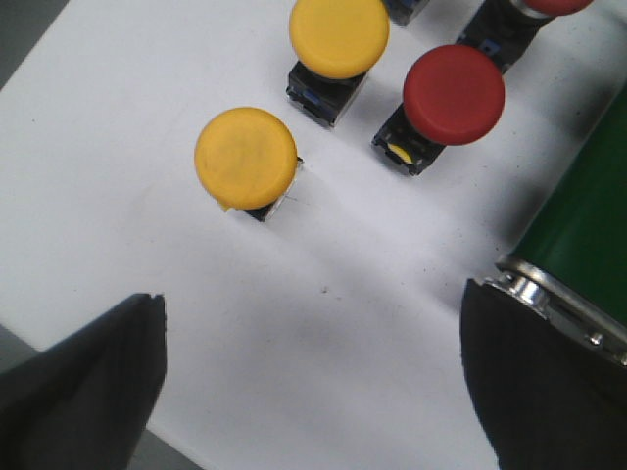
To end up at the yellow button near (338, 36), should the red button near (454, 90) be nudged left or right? Left.
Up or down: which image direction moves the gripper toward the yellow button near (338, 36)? Up.
